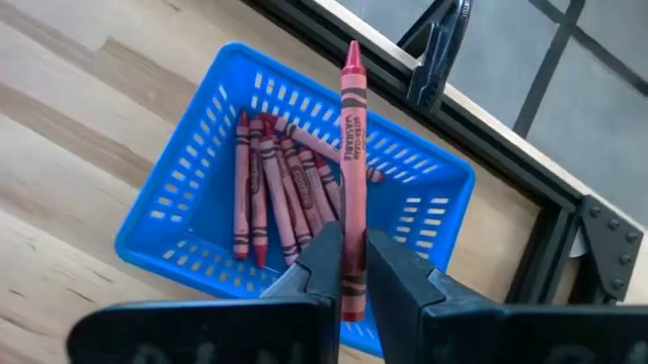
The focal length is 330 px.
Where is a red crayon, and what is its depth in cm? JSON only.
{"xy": [241, 168], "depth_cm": 19.8}
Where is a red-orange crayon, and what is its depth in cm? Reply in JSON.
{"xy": [354, 72], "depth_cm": 10.3}
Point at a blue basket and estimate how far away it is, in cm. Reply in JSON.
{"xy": [174, 237], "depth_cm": 18.0}
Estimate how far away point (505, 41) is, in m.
1.39
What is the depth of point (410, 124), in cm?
24.3
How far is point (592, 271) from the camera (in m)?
0.25
